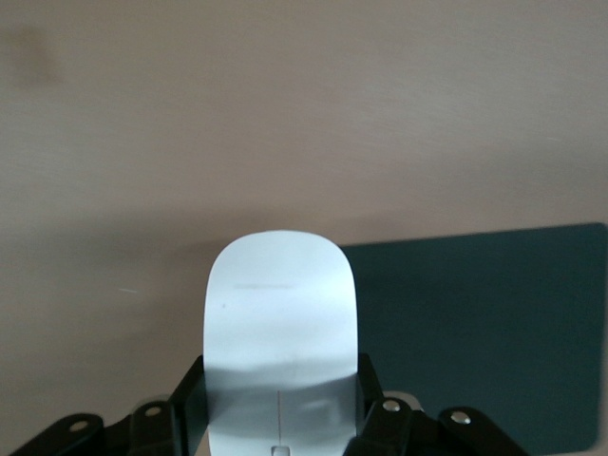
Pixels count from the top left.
Q: I wonder if point x=512, y=401 is further away from the camera than point x=156, y=188.
A: yes
Q: So how far is point x=290, y=163 from point x=156, y=188?
A: 3.1 inches
Q: How far from point x=203, y=83 is point x=329, y=180?
A: 3.5 inches
Q: What is the Euclidean distance between point x=262, y=135 and point x=587, y=398?
A: 11.1 inches
